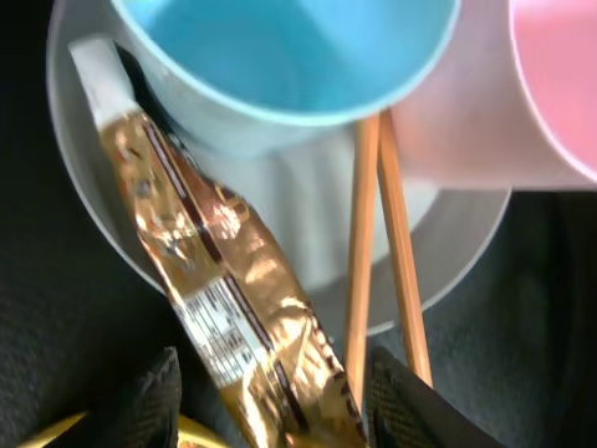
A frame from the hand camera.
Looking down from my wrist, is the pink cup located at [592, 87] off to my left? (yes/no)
no
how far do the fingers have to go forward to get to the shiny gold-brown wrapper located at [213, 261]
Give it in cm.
2.9 cm
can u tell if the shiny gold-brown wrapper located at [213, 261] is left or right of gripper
left
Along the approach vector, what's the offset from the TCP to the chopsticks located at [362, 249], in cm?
5.6 cm
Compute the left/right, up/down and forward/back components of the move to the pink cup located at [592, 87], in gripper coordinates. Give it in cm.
right by 10.2 cm / up by 5.6 cm / forward by 6.4 cm
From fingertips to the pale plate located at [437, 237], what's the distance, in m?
0.114 m
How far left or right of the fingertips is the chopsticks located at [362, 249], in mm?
right by 32 mm
